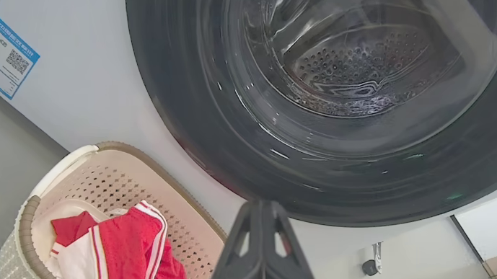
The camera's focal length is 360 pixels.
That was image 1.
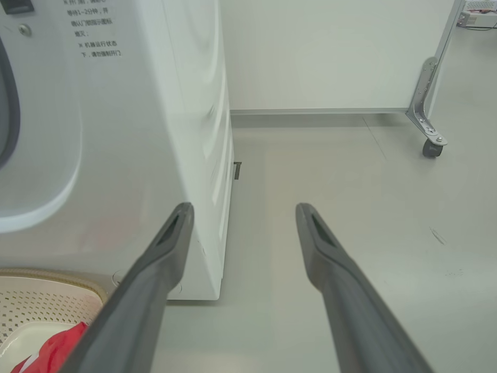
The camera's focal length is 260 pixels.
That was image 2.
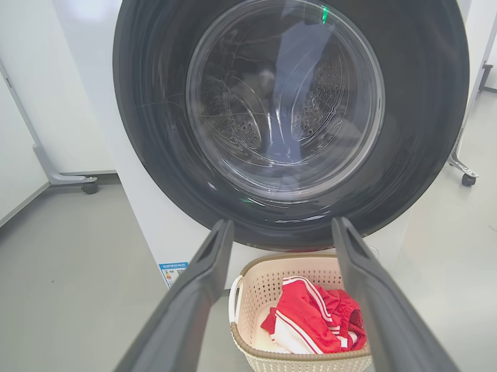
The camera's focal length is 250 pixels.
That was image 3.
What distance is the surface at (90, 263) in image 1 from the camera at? Around 41 centimetres
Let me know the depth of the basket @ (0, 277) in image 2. Around 35 centimetres
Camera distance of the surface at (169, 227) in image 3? Around 52 centimetres
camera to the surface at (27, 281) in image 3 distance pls Around 74 centimetres
